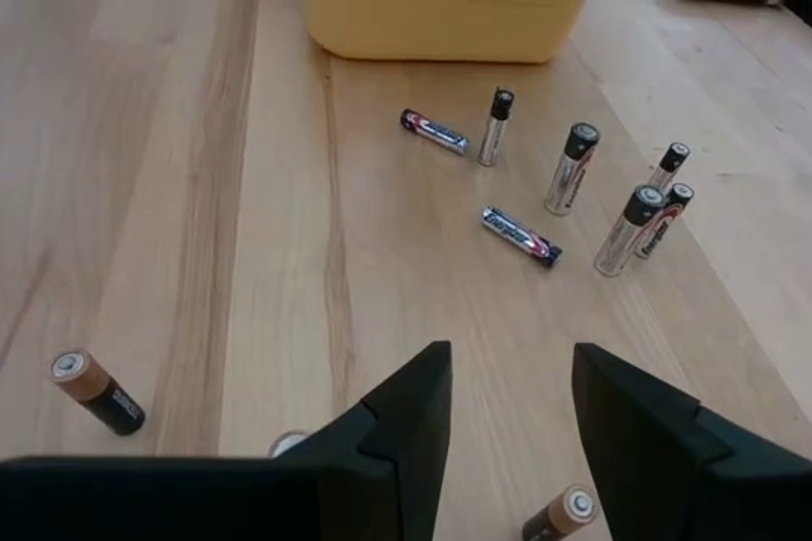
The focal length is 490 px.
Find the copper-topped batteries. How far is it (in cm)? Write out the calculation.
Position in the image: (98, 392)
Endpoints: (84, 406), (112, 378)
Span in pixels = sqrt((112 - 84)^2 + (406 - 378)^2) = 40 px
Real span ≈ 1.1 cm
Depth = focal length * real span / span in pixels = 490 * 1.1 / 40 = 13.5 cm
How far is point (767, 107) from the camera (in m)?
0.38
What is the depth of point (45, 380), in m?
0.17
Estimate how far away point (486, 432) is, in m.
0.18
